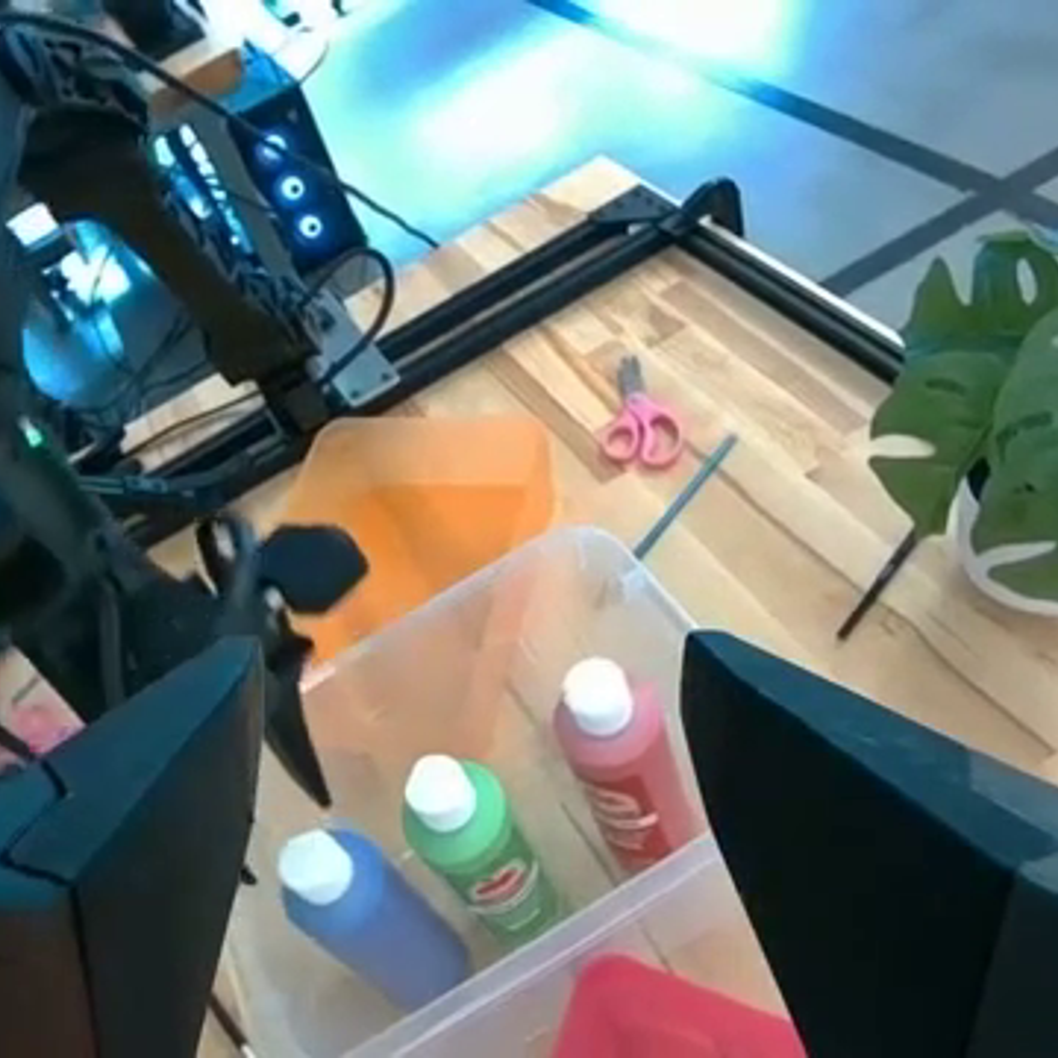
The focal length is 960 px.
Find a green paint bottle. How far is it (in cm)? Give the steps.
Pixel: (459, 824)
Edges: (447, 880), (513, 817)
Size in the image = √((513 - 447)² + (880 - 817)²) = 91 px
True size ≈ 4.1 cm
Distance from the camera = focal length × true size / size in the image = 960 × 4.1 / 91 = 43.3 cm
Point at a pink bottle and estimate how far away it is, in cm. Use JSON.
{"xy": [612, 718], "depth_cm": 41.9}
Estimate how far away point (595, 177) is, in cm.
97.7
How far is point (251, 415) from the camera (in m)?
0.89
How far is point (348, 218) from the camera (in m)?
2.59
